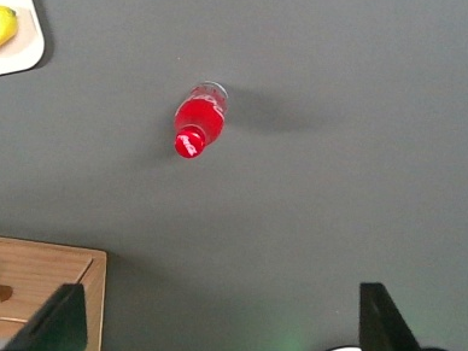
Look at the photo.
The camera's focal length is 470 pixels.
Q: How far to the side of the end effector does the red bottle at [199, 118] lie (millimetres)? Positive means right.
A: -39
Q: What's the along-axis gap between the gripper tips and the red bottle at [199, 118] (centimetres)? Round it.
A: 32
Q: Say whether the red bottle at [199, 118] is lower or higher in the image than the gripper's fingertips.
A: higher
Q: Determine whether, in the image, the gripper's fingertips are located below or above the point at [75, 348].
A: above
